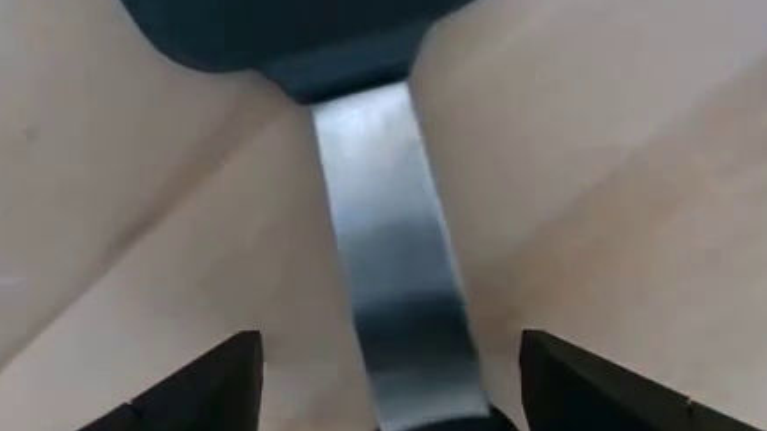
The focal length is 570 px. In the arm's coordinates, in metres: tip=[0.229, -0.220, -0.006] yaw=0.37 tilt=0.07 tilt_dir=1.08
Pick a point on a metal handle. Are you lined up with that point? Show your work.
Metal handle: pixel (389, 283)
Spot straight below the gripper: (395, 361)
Offset right in the picture: about -0.002 m
Offset up in the picture: about 0.018 m
Picture right, in the arm's axes = (cos(yaw), sin(yaw)) = (cos(0.37), sin(0.37)) = (0.932, 0.362)
Picture up, in the arm's axes = (-sin(yaw), cos(yaw)) = (-0.362, 0.932)
Move = offset right * picture right + offset up * picture up = -0.002 * (0.932, 0.362) + 0.018 * (-0.362, 0.932) = (-0.008, 0.016) m
Goal = tip + move = (0.229, -0.220) + (-0.008, 0.016) = (0.221, -0.204) m
Length of the move = sqrt((-0.008)^2 + 0.016^2) = 0.018 m
Lined up (within 0.02 m)? 0.018 < 0.02, so yes
